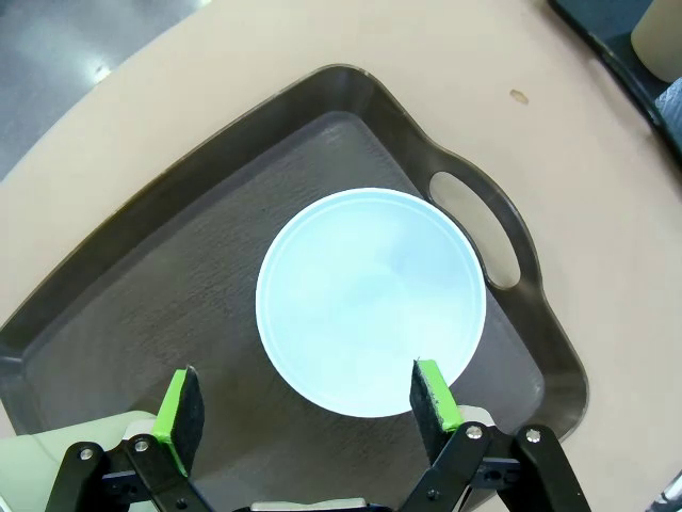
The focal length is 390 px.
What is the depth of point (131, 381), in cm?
24.0
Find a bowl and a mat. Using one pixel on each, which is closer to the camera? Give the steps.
Bowl: pixel (372, 300), depth ≈ 19.1 cm
Mat: pixel (161, 309), depth ≈ 24.5 cm
Compare the depths: 19.1 < 24.5
Answer: bowl
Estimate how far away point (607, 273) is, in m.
0.233
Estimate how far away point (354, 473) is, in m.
0.225
